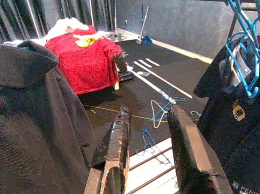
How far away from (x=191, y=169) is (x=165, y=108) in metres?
1.332

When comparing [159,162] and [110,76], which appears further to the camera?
[110,76]

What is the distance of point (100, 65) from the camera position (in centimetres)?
124.0

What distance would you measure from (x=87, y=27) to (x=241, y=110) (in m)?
1.582

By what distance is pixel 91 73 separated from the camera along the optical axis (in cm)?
120.8

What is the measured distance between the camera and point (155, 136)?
43.99 inches

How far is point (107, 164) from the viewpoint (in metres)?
0.063

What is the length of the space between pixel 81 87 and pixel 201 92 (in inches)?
32.58

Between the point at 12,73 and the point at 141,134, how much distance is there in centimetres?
100.9

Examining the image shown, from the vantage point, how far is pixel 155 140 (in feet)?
3.570

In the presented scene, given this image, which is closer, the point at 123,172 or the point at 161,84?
the point at 123,172

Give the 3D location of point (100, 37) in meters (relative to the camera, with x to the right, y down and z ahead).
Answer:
(-0.257, -0.525, 1.401)

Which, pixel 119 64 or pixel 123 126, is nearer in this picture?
pixel 123 126

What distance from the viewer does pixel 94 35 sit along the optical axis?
1.396m

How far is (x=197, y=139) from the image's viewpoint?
0.234ft

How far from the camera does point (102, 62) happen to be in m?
1.249

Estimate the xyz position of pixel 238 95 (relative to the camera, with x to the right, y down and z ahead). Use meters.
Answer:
(0.307, -0.005, 0.456)
